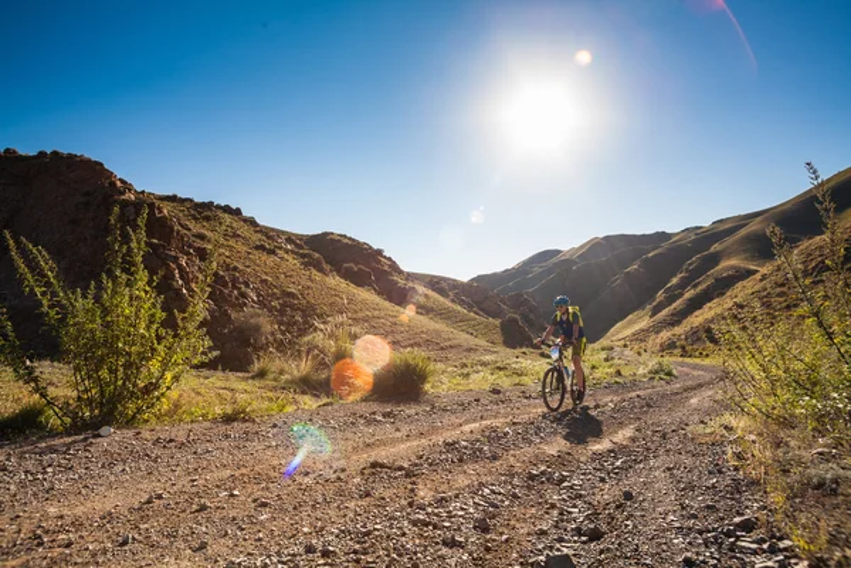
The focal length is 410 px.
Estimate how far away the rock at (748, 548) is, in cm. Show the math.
Edges: (735, 544), (760, 549)
Physical span: about 16.2 cm
Span in the image = sqrt((760 - 735)^2 + (549 - 544)^2) = 25 px
Depth = focal length * physical span / span in the image = 410 * 16.2 / 25 = 265.7 cm
